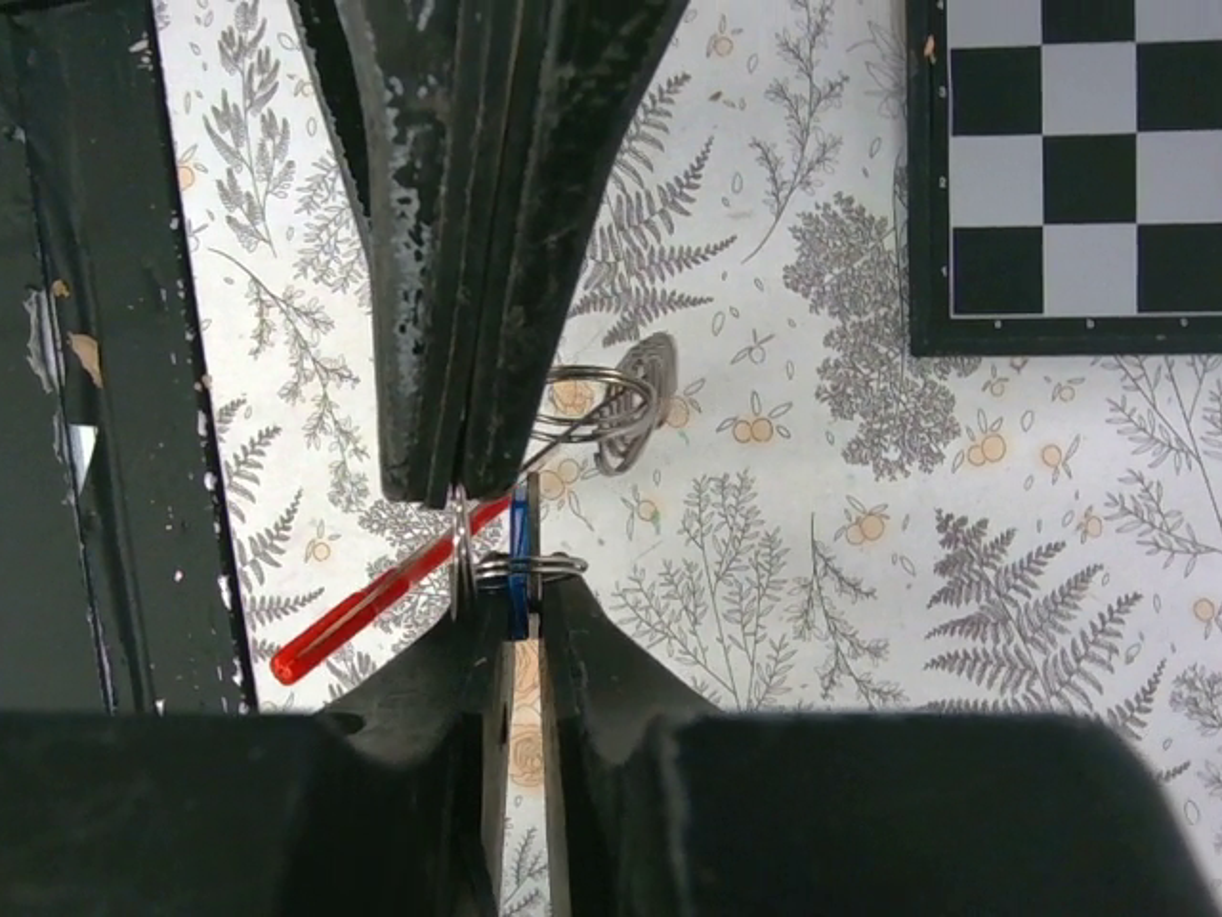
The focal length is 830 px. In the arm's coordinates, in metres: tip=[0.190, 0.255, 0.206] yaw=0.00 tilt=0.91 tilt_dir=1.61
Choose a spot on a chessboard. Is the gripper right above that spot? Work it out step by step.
Chessboard: at (1121, 119)
Spot straight below the gripper: (555, 526)
Offset right in the picture: about 0.223 m
Offset up in the picture: about 0.158 m
Picture right, in the arm's axes = (cos(yaw), sin(yaw)) = (cos(0.00), sin(0.00)) = (1.000, 0.000)
Picture up, in the arm's axes = (-sin(yaw), cos(yaw)) = (0.000, 1.000)
Move = offset right * picture right + offset up * picture up = 0.223 * (1.000, 0.000) + 0.158 * (0.000, 1.000) = (0.223, 0.158) m
Target = tip + move = (0.190, 0.255) + (0.223, 0.158) = (0.413, 0.413) m
Length of the move = sqrt(0.223^2 + 0.158^2) = 0.273 m
Lined up (within 0.02 m)? 0.273 >= 0.02, so no
